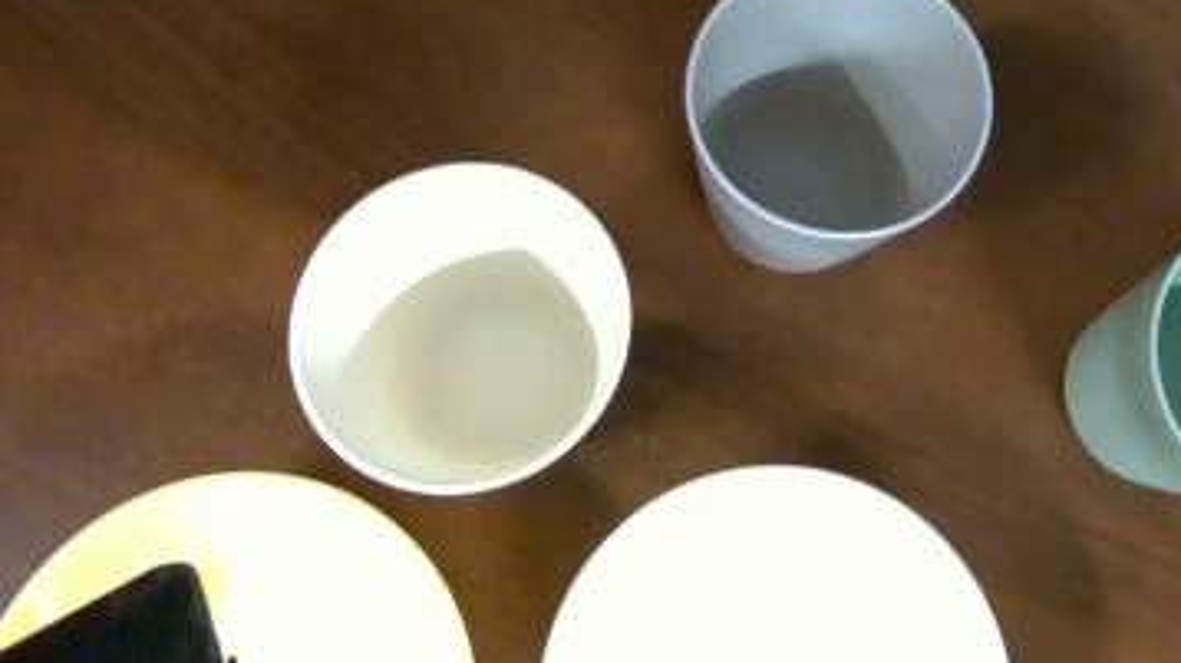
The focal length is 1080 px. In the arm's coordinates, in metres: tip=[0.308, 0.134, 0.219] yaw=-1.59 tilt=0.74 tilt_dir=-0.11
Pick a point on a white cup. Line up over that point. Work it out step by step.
White cup: at (839, 67)
Where the gripper would land: (674, 572)
Offset right in the picture ≈ 0.044 m
Offset up in the picture ≈ 0.147 m
Picture right, in the arm's axes = (cos(yaw), sin(yaw)) = (cos(-1.59), sin(-1.59)) = (-0.019, -1.000)
Picture up, in the arm's axes = (-sin(yaw), cos(yaw)) = (1.000, -0.019)
Move = offset right × picture right + offset up × picture up = 0.044 × (-0.019, -1.000) + 0.147 × (1.000, -0.019) = (0.146, -0.047) m
Goal = tip + move = (0.308, 0.134) + (0.146, -0.047) = (0.454, 0.087) m
Length of the move = √(0.146² + (-0.047)²) = 0.153 m
Lined up before the move (within 0.02 m)? 0.153 ≥ 0.02, so no
